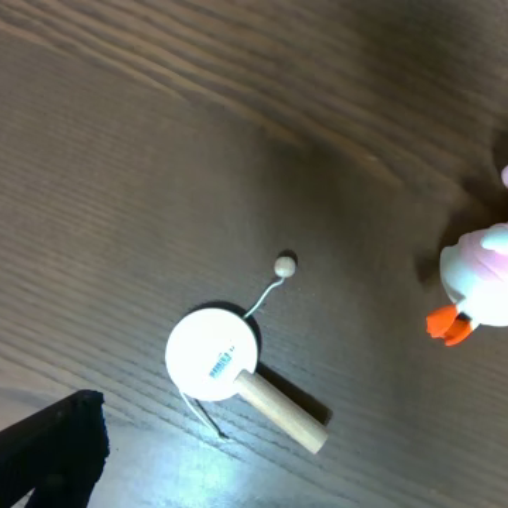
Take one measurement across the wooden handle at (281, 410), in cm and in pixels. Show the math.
Actual size ≈ 5.8 cm
Edge pixels: (239, 376), (322, 443)
Apparent size = √((322 − 239)² + (443 − 376)²) = 107 px
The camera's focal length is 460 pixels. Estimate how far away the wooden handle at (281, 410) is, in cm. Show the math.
Distance from the camera = focal length × actual size ÷ apparent size = 460 × 5.8 ÷ 107 = 24.9 cm
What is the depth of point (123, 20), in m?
0.266
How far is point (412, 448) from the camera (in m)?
0.265
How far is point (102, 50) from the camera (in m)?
0.265
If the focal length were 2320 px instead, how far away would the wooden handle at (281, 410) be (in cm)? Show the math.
Distance from the camera = focal length × actual size ÷ apparent size = 2320 × 5.8 ÷ 107 = 125.8 cm
